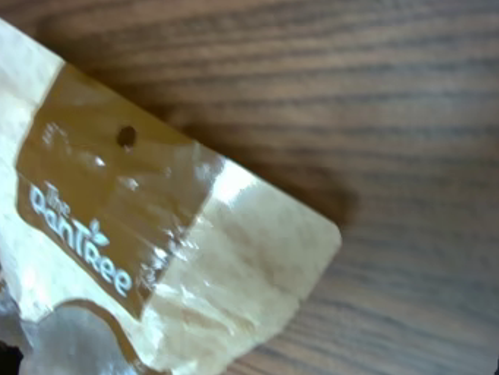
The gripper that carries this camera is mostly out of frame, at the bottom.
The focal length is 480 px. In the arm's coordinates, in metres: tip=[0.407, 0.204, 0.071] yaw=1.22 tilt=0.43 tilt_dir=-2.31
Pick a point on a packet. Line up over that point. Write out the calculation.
Packet: at (164, 257)
Going straight down, the gripper lands at: (358, 241)
Error right in the picture ≈ -0.056 m
Error up in the picture ≈ -0.004 m
Picture right, in the arm's axes = (cos(yaw), sin(yaw)) = (cos(1.22), sin(1.22)) = (0.344, 0.939)
Picture up, in the arm's axes = (-sin(yaw), cos(yaw)) = (-0.939, 0.344)
Move = error right * picture right + error up * picture up = -0.056 * (0.344, 0.939) + (-0.004) * (-0.939, 0.344) = (-0.016, -0.054) m
Target = tip + move = (0.407, 0.204) + (-0.016, -0.054) = (0.391, 0.150) m
Distance to move = sqrt((-0.016)^2 + (-0.054)^2) = 0.056 m
Lined up to begin with (within 0.02 m)? 0.056 >= 0.02, so no
